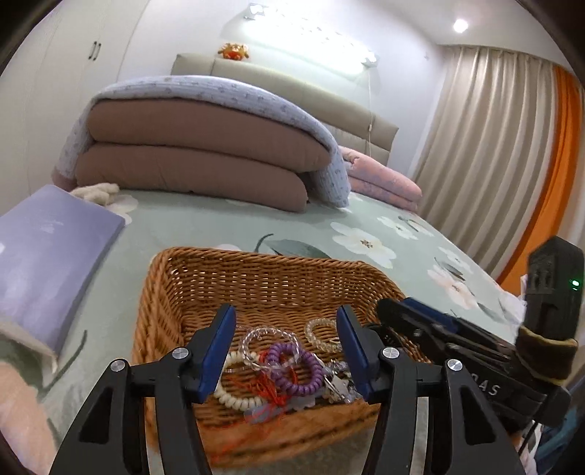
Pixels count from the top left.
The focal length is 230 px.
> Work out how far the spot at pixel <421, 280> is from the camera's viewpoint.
The camera is 483 millimetres from the spot at pixel <421, 280>.
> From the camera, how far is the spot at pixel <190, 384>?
Close to 63 millimetres.
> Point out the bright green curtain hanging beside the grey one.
The curtain beside the grey one is orange, not bright green.
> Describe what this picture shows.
A black gripper reaches toward a brown woven basket of bracelets and other jewellery on a bed with a floral sheet, with folded bedding behind it and grey and orange curtains to the right.
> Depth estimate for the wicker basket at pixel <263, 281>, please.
Around 247 millimetres.
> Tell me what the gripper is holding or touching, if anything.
The gripper doesn't appear to be holding anything; its open fingers are in front of the basket.
